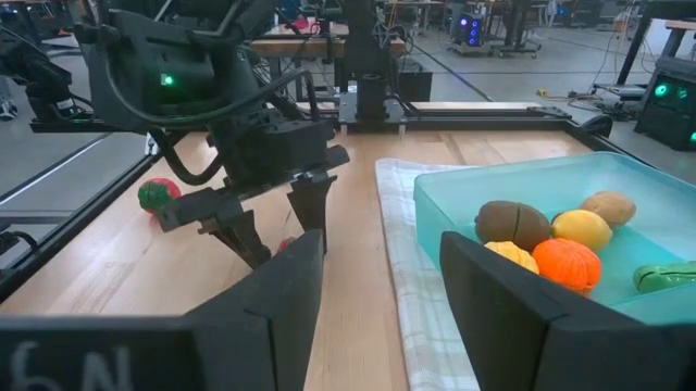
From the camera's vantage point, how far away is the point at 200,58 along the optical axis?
0.252 meters

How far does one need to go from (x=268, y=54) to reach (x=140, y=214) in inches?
59.87

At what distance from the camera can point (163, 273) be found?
12.99 inches

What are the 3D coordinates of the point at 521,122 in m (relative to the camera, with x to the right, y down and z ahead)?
(0.328, -0.131, 0.656)

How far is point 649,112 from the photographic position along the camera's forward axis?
9.070 ft

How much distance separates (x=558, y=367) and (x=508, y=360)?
0.049 ft

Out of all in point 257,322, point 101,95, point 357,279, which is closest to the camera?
point 257,322

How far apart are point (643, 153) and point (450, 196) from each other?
296.5 cm

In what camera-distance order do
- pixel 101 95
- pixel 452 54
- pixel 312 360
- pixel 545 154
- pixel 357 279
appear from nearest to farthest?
pixel 101 95 → pixel 312 360 → pixel 357 279 → pixel 545 154 → pixel 452 54

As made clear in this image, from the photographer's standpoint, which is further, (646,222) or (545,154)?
(545,154)

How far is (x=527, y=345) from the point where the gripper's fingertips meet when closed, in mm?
52

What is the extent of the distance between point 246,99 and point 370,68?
15.22 inches

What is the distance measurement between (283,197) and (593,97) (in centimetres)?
395.6

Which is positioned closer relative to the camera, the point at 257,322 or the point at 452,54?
the point at 257,322

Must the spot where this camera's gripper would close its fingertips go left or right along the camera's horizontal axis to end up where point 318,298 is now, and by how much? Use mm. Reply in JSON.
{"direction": "left", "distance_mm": 19}

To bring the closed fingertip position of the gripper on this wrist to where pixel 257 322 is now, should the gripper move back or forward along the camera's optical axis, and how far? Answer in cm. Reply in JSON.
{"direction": "back", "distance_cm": 5.4}

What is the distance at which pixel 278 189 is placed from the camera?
1.537 feet

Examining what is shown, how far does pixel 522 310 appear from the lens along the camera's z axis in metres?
0.064

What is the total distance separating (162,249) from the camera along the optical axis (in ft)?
1.182

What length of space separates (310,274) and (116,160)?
2901 mm

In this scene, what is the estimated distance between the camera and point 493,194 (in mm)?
380

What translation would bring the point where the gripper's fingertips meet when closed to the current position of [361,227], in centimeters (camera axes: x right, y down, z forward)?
(0.5, 2.1, 28.5)

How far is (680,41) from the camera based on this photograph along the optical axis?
113.88 inches

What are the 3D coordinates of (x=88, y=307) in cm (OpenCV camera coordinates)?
(-21.8, 9.8, 29.3)

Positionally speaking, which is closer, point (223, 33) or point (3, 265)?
point (223, 33)

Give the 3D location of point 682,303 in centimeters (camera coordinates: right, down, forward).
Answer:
(22.2, 7.4, 23.0)

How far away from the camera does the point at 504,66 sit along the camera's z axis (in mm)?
4523
